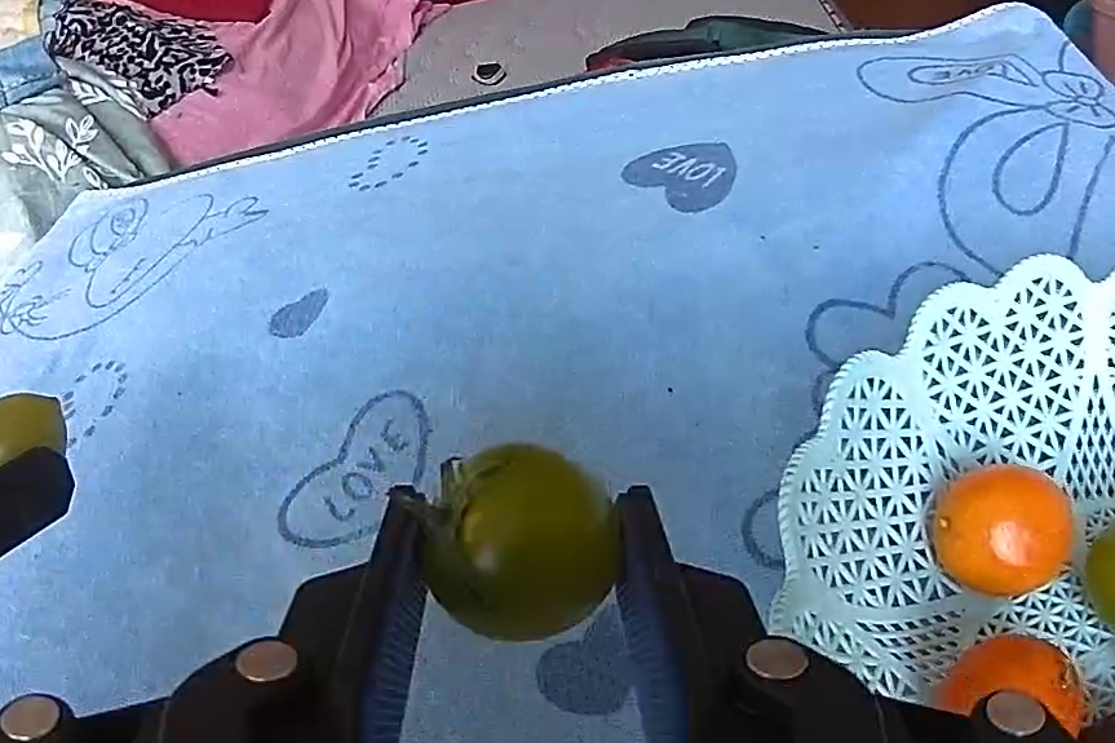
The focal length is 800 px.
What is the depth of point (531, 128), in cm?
52.6
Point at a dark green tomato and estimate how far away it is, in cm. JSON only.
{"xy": [520, 530], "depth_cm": 10.7}
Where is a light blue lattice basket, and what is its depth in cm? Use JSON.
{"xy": [1101, 384], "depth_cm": 20.8}
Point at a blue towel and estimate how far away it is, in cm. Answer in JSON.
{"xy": [635, 274], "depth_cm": 36.5}
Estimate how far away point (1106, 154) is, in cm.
33.0
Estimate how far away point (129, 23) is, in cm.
136.6
